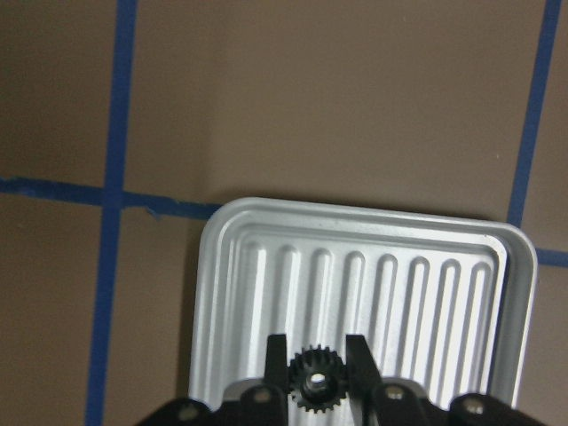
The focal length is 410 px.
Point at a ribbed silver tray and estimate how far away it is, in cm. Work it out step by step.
Position in the image: (372, 266)
Opposite edges: (197, 299), (527, 325)
Size in pixels = sqrt((527 - 197)^2 + (325 - 299)^2) = 331 px
True size: about 19.8 cm
Distance from the camera = focal length * true size / size in pixels = 410 * 19.8 / 331 = 24.5 cm
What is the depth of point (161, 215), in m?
0.227
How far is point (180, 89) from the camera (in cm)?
22.1
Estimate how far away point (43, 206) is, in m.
0.220
